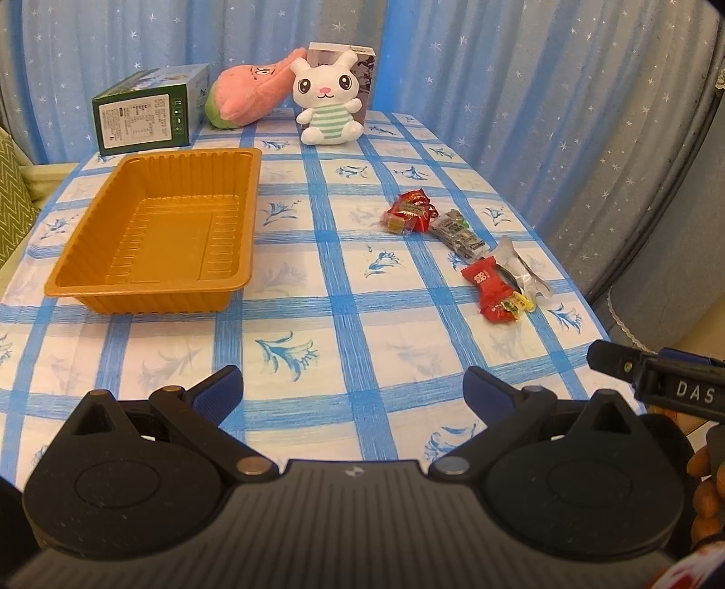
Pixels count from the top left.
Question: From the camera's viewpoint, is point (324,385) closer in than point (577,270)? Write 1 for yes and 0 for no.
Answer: 1

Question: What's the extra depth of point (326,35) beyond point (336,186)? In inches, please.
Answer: 5.8 in

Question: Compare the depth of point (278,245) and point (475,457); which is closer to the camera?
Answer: Point (475,457)

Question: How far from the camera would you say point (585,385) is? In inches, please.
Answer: 12.3 in

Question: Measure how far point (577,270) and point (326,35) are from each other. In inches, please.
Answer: 49.2 in

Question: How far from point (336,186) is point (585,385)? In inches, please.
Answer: 17.4 in

